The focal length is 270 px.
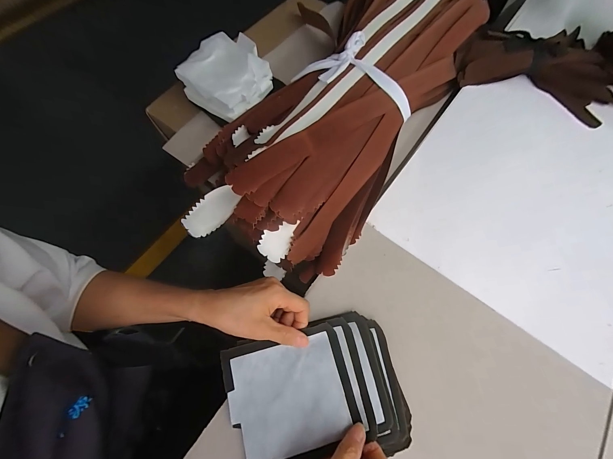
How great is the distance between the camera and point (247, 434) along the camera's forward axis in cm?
28.2

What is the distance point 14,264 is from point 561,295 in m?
0.619

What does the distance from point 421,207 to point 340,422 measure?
0.986 ft

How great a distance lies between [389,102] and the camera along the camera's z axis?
0.398 m

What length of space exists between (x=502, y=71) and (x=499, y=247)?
13.03 inches

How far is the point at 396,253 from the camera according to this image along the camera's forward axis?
0.379 m

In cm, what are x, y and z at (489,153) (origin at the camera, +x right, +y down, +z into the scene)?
(29.0, -12.1, 42.3)

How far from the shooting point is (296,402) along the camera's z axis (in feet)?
0.965

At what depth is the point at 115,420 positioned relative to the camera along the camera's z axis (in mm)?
304

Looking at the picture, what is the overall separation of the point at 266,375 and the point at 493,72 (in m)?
0.615

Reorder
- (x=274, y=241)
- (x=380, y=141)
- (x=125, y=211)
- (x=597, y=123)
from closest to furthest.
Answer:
(x=274, y=241) → (x=380, y=141) → (x=597, y=123) → (x=125, y=211)

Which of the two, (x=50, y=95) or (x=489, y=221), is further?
(x=50, y=95)

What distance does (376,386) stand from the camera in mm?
308

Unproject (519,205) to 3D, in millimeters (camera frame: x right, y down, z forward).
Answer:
(326, -36, 408)

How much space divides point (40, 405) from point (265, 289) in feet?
0.649

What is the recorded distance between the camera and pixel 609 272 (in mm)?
378

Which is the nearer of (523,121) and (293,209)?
(293,209)

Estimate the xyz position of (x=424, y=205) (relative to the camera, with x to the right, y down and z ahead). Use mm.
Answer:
(179, -37, 404)

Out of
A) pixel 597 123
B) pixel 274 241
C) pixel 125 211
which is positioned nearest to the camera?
pixel 274 241

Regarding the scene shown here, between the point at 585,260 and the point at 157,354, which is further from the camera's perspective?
the point at 157,354

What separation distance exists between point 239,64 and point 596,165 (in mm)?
609

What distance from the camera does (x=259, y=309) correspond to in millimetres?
297

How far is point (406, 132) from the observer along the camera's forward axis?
1.501 feet
